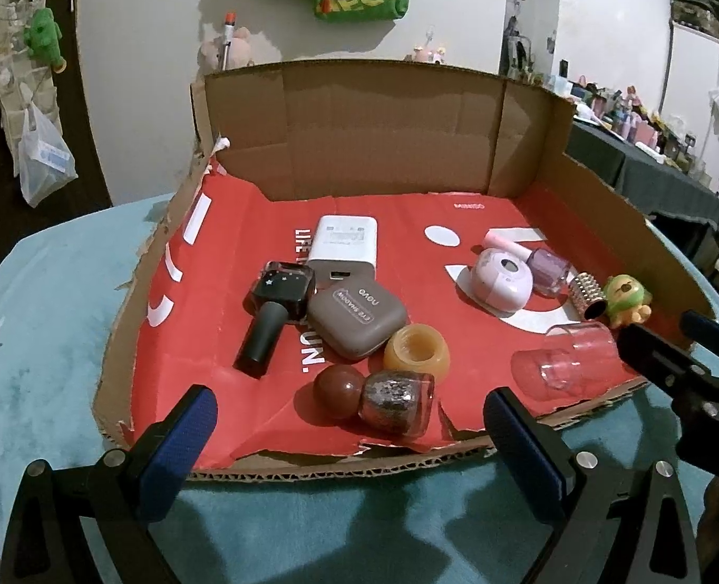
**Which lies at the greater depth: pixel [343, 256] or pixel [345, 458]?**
Pixel [343, 256]

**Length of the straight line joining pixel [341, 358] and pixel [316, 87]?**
22.2cm

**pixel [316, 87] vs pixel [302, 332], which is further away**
Pixel [316, 87]

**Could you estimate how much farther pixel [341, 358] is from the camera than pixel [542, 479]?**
11.4cm

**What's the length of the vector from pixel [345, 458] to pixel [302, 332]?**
8.6cm

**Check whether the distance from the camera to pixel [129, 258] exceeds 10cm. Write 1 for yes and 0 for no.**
1

